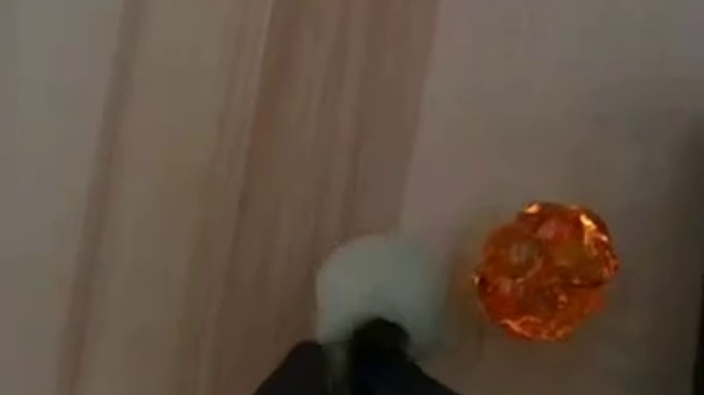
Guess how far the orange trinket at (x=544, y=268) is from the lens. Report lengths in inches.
4.1
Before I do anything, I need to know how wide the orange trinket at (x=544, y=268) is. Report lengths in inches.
0.8
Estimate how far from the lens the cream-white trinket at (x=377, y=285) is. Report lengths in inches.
4.3
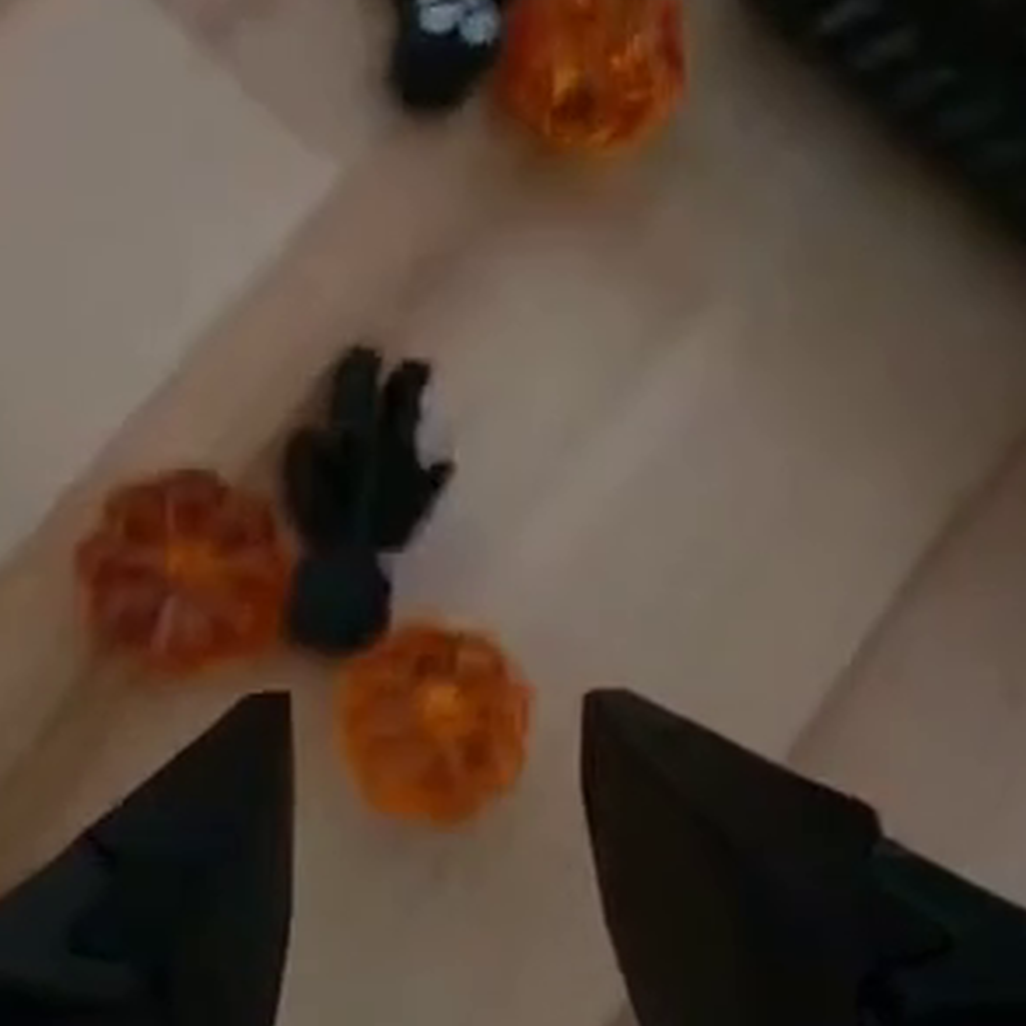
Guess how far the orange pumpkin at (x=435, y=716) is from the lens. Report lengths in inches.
5.2
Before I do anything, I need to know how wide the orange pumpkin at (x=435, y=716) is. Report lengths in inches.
0.9
